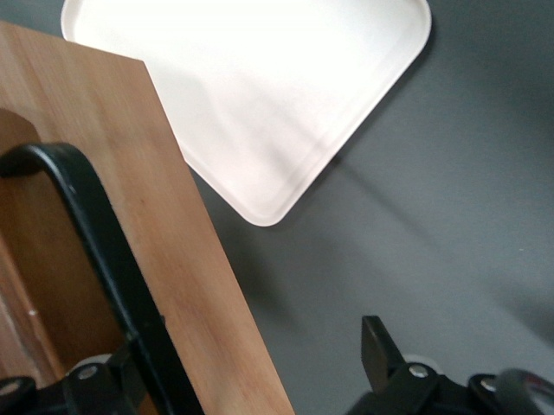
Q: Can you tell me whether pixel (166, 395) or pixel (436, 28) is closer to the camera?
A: pixel (166, 395)
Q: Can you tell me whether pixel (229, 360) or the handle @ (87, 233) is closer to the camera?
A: the handle @ (87, 233)
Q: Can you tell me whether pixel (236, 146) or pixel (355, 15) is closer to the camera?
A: pixel (355, 15)
